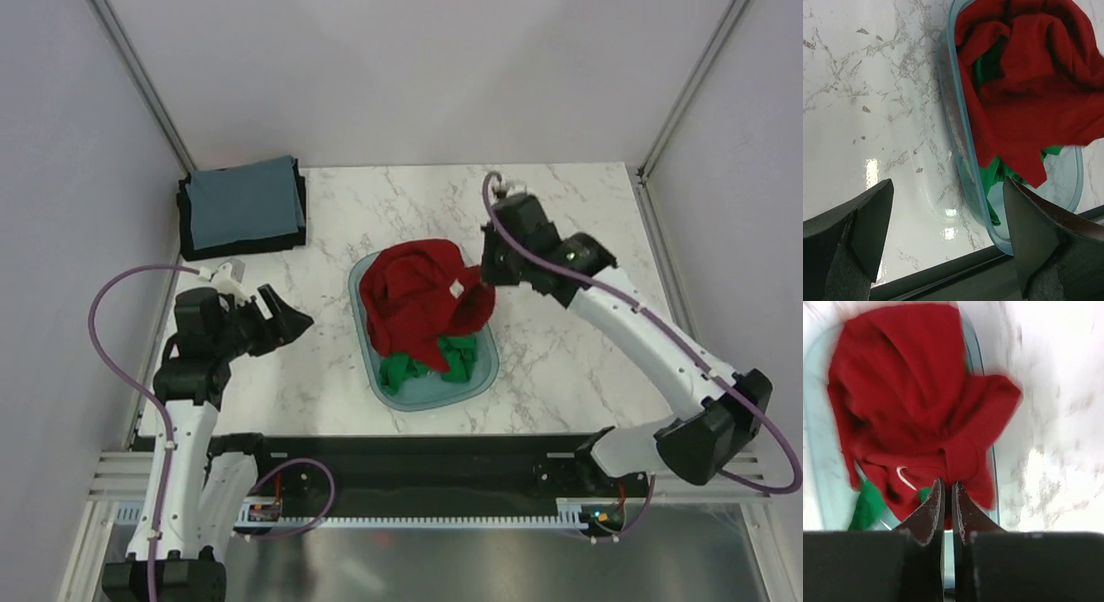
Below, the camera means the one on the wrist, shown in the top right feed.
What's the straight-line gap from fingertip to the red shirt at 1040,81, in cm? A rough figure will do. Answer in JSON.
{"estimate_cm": 25}
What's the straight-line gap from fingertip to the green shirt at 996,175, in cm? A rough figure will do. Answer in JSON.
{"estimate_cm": 23}
